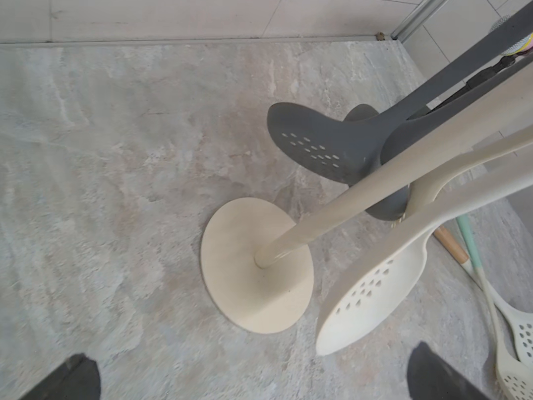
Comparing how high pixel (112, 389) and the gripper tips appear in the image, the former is lower.
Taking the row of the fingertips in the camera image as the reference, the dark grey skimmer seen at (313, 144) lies above it.
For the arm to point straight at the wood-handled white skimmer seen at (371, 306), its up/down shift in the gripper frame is 11.7 centimetres down.
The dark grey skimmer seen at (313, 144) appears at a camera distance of 24.2 centimetres.
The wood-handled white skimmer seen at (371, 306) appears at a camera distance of 26.3 centimetres.
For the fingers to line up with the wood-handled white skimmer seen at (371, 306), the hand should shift 9.1 centimetres right.
